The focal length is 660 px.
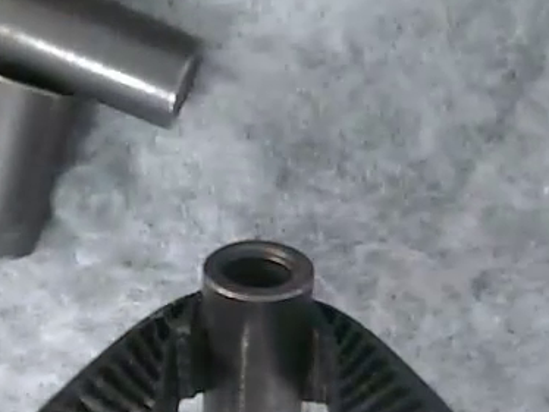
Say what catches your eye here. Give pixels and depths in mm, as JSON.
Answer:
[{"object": "dark sleeve", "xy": [253, 336], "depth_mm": 110}]

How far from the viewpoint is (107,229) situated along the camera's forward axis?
142 millimetres

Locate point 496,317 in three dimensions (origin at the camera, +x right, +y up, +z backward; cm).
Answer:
(4.8, -2.4, -14.4)

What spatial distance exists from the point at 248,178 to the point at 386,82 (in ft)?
0.110

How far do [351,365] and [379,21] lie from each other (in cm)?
6.5

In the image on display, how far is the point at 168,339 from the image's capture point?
0.114 metres

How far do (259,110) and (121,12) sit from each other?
3.2cm

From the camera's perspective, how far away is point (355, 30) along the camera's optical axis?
12.8cm

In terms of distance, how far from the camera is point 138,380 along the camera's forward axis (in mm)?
104

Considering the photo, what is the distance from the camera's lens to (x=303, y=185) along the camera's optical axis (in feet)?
0.450

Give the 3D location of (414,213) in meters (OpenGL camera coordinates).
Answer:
(0.029, -0.002, -0.138)

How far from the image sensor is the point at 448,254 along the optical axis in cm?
14.1

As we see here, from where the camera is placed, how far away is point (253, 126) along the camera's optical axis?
13.4 cm

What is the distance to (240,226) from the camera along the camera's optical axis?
14.1cm

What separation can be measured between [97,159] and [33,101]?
0.020 metres
